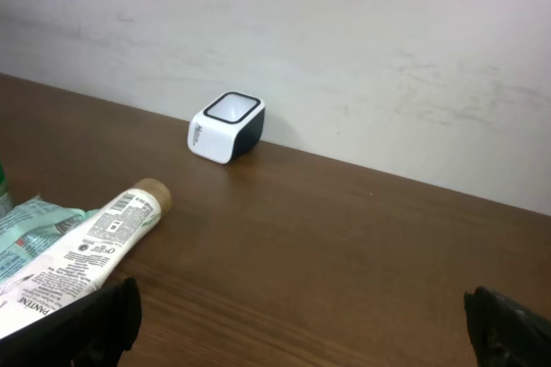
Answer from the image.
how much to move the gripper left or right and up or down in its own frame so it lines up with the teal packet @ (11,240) left by 9.3 inches and down by 3.3 inches
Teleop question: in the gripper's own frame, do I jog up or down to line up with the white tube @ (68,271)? down
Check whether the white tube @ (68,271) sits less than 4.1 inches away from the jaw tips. no
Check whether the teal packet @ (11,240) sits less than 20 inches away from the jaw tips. yes
